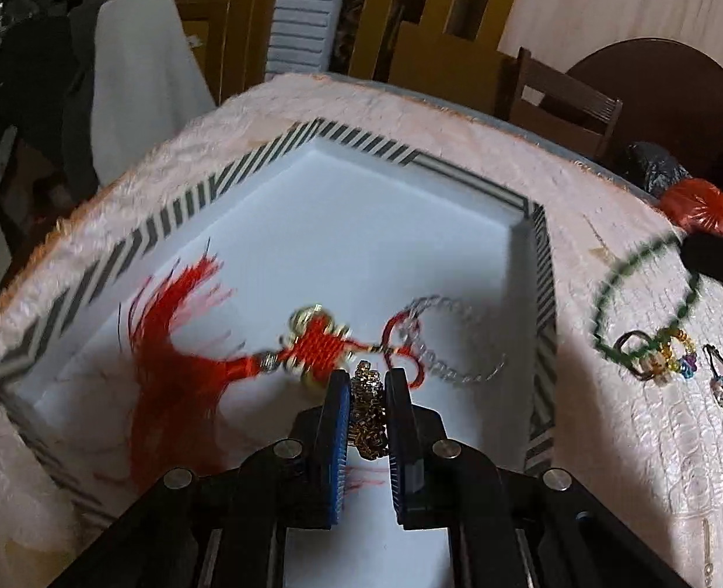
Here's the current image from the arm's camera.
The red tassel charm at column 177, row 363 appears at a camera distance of 156 mm.
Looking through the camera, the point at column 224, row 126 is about 347 mm away.
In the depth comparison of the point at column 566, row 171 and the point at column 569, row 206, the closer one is the point at column 569, row 206.
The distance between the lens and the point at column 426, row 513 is 64 mm.
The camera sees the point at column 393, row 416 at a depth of 93 mm.
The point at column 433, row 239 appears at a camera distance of 268 mm.
